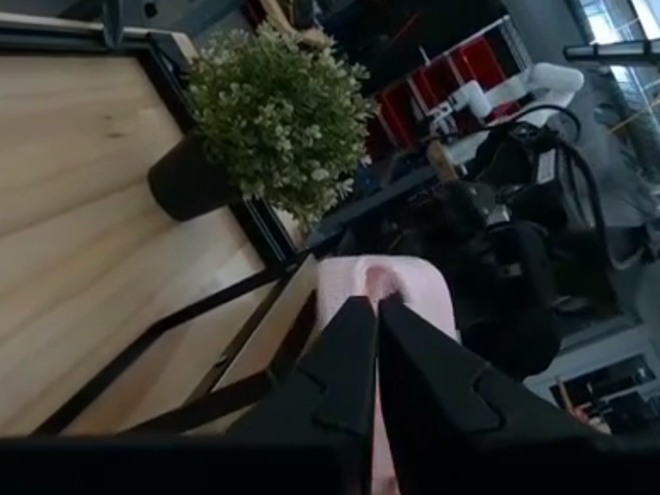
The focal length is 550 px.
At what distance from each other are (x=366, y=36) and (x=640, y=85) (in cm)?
228.8

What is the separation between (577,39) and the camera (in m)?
4.35

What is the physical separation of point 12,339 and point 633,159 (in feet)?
18.00

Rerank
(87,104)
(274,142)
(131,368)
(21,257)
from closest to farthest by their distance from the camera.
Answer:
(21,257)
(131,368)
(274,142)
(87,104)

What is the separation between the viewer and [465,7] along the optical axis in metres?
4.11

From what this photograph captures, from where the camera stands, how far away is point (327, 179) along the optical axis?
48.5 centimetres

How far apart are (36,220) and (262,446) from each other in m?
0.40

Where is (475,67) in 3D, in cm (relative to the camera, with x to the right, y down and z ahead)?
(108.0, -134.2, 406.1)

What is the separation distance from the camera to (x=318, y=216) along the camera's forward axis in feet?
1.62

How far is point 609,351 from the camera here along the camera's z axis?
4922mm

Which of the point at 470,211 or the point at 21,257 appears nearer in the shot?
the point at 21,257

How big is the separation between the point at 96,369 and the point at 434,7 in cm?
428.0

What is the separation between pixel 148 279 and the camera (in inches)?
18.11

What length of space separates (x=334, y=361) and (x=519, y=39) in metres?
4.68

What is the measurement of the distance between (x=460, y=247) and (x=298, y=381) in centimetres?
38.1

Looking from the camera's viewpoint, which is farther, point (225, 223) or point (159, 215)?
point (225, 223)

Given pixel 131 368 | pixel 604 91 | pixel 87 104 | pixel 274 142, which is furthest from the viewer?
pixel 604 91

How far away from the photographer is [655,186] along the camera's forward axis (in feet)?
15.81

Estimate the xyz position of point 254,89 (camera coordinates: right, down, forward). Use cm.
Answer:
(-6.4, -13.3, 46.0)

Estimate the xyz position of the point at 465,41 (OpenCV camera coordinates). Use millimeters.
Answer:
(1010, -1539, 4074)

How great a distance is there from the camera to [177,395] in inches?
16.82

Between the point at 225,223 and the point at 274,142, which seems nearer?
the point at 274,142

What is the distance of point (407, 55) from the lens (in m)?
4.08
